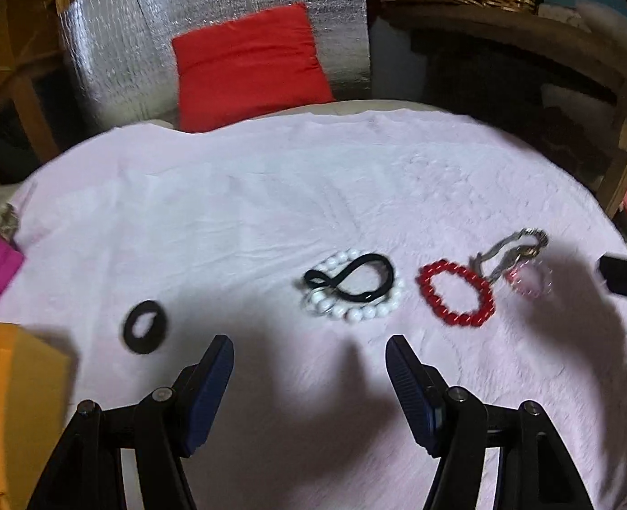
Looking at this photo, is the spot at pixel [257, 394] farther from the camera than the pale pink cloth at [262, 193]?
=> No.
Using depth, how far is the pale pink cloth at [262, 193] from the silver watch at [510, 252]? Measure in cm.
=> 25.1 centimeters.
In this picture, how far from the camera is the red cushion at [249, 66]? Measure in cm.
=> 58.0 centimeters.
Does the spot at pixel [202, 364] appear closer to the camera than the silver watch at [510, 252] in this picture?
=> Yes.
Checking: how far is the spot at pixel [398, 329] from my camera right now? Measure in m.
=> 0.165 meters.
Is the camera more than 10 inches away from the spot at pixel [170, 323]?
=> No.
